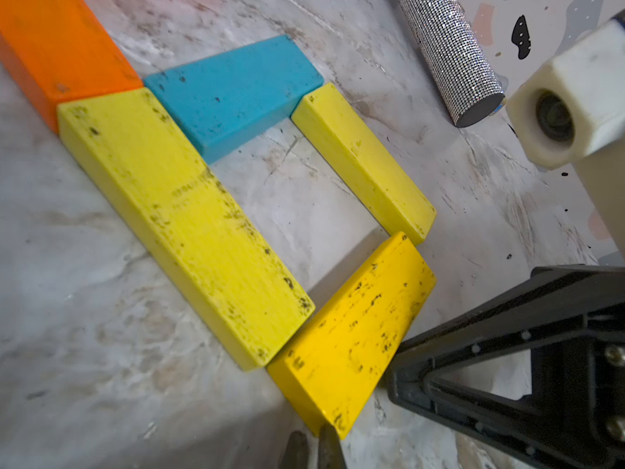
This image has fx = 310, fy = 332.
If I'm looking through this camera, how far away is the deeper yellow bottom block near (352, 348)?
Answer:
Roughly 11 cm.
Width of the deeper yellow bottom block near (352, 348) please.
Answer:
Close to 3 cm.
